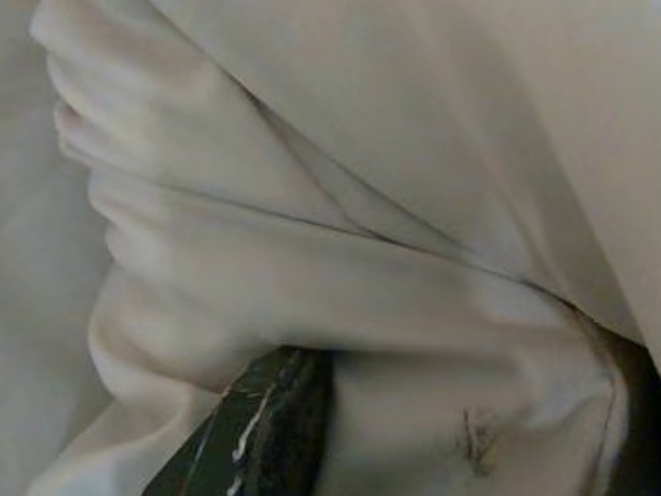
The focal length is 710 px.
how far away is the spot at pixel (623,365) from the camera in this shot
Use cm. A rough figure will do. Return JSON. -> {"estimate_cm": 8}
Depth of the spot at pixel (483,205) from the viewer in cm? A rough figure will do. Return JSON. -> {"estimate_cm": 9}
Depth estimate for the spot at pixel (446,266), please. Use cm. A rough figure will do. Return JSON. -> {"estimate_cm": 10}
Give me the depth of the spot at pixel (231,288). Use cm. A rough figure will do. Return JSON. -> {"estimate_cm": 10}
